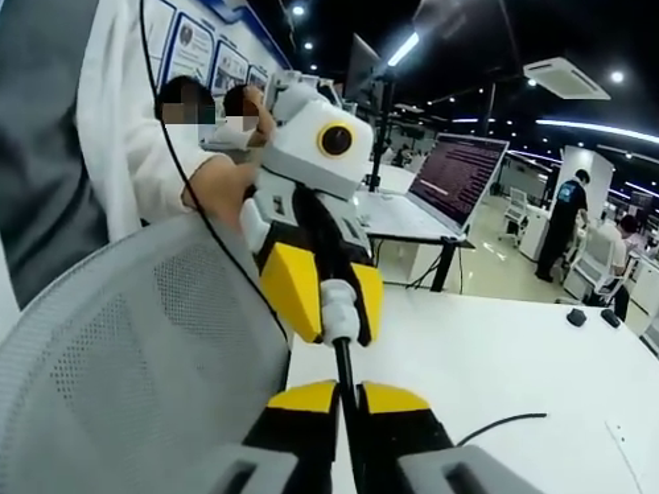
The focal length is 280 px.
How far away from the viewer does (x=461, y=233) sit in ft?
1.876

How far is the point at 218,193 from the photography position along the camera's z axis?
258 mm

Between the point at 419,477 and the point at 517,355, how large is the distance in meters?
0.554

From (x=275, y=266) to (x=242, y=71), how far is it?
125.13 inches

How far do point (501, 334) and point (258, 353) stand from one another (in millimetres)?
497

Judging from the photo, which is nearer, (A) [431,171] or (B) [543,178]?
(A) [431,171]

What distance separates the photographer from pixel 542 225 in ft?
10.227

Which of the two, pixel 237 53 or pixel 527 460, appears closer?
pixel 527 460

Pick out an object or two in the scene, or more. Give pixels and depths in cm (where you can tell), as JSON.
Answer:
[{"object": "cable", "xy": [344, 366]}, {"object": "gland", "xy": [337, 313], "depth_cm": 12.4}]

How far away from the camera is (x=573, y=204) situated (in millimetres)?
2354

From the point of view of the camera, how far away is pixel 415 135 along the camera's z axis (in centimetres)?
465.9

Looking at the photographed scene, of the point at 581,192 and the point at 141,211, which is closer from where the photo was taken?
the point at 141,211

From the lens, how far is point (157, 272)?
0.689ft

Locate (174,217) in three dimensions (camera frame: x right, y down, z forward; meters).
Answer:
(-0.153, -0.030, 0.244)

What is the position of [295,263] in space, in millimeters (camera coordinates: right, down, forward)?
(-17, 8, 134)

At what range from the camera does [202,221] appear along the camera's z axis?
11.00 inches

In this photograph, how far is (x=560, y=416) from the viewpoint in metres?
0.280

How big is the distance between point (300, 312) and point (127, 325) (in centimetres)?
15.3
